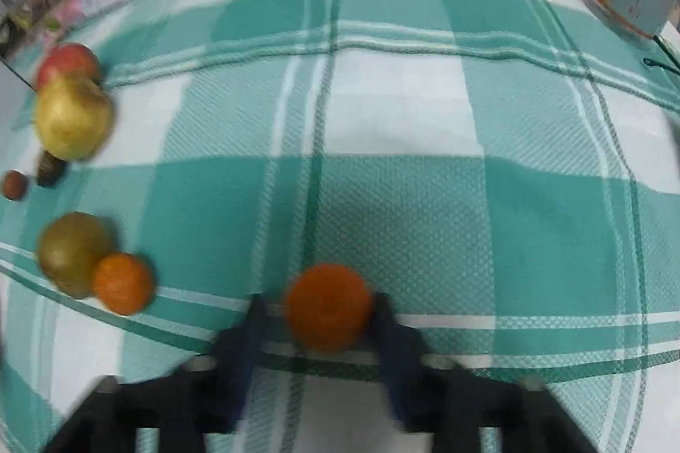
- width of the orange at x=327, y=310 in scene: 30mm
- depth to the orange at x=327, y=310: 107mm
